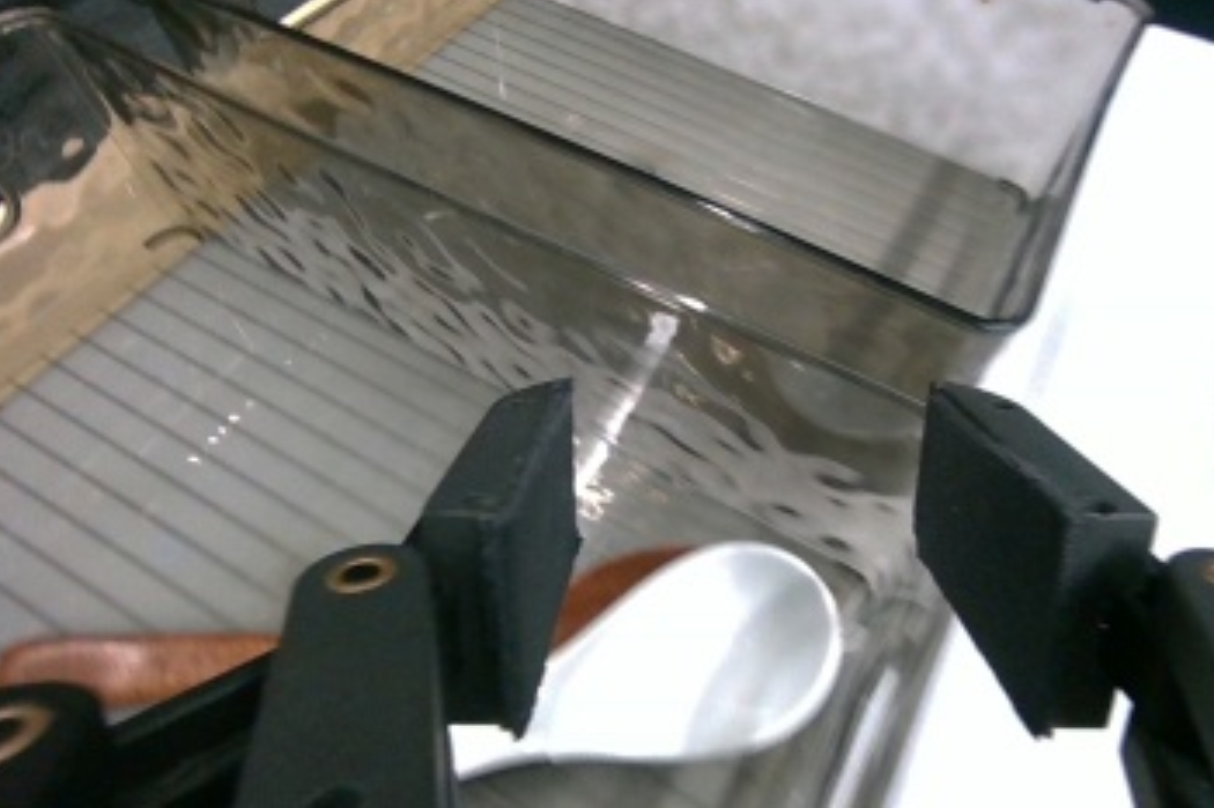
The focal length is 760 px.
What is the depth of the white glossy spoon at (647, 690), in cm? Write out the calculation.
True span: about 3.7 cm
Endpoints: (640, 584), (653, 760)
Span in pixels = sqrt((653 - 640)^2 + (760 - 584)^2) = 176 px
Distance = focal length * true span / span in pixels = 760 * 3.7 / 176 = 16.0 cm
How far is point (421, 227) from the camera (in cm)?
17.7
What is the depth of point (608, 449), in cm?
21.5
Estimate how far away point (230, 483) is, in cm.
20.3
